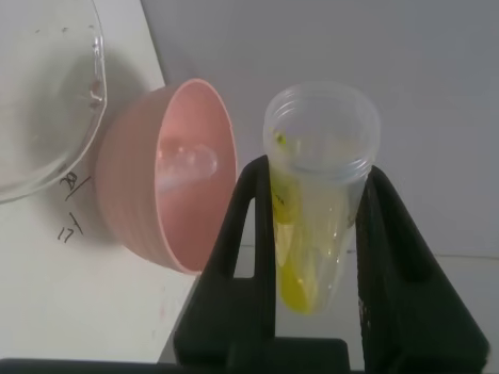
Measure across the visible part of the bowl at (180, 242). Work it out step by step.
Real span ≈ 12.8 cm
Edges: (138, 254), (196, 79)
Span in pixels = √((196 - 138)² + (254 - 79)²) = 184 px
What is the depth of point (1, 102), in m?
0.180
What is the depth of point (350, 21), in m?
0.288
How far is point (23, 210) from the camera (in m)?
0.194
